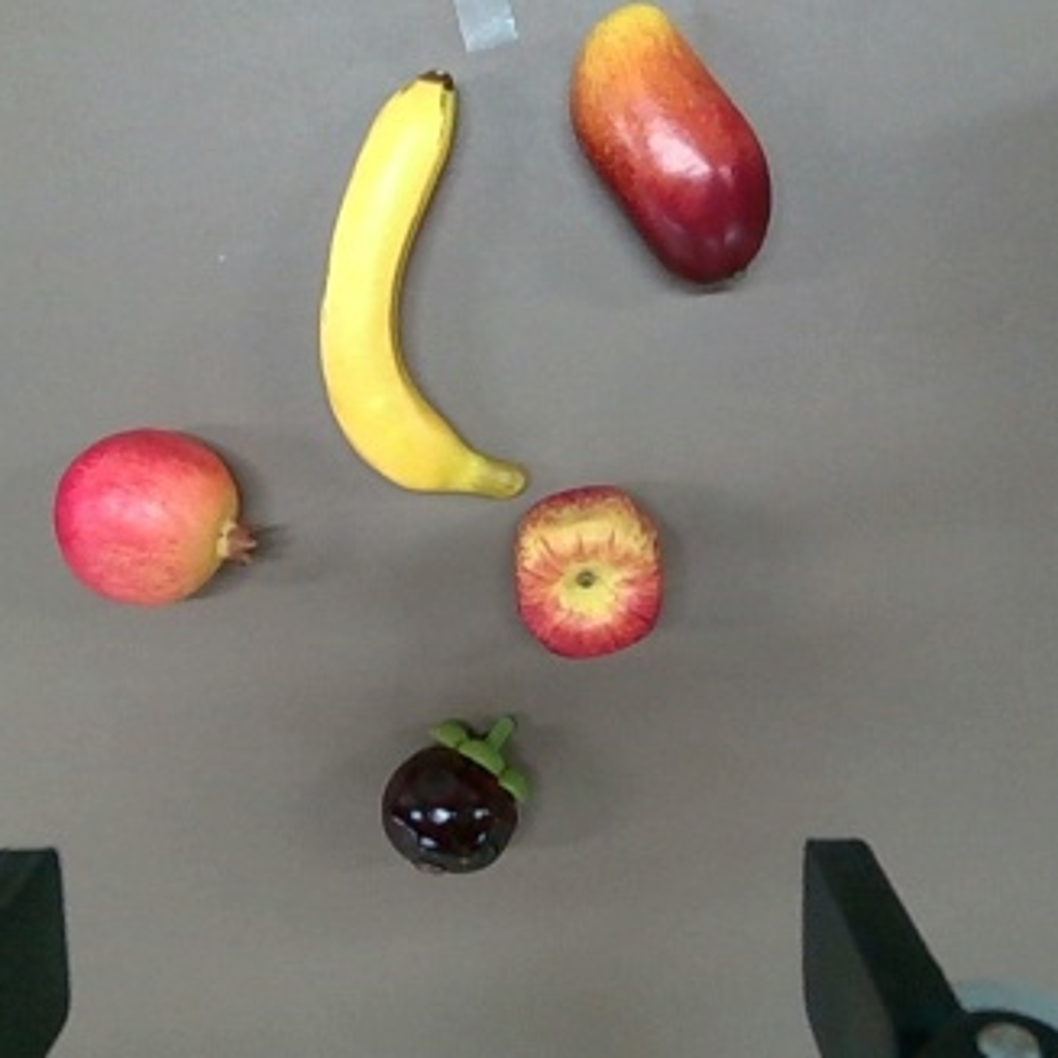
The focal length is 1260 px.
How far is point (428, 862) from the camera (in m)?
0.56
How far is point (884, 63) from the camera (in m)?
0.56
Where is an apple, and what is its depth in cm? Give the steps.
Location: (587, 554)
Edges: (588, 486), (588, 658)
Size in the image = 658 - 486 = 172 px
True size ≈ 7.4 cm
Depth = focal length × true size / size in the image = 1260 × 7.4 / 172 = 54.2 cm
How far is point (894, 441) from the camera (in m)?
0.58
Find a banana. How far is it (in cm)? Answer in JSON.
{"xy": [386, 415], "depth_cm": 55.5}
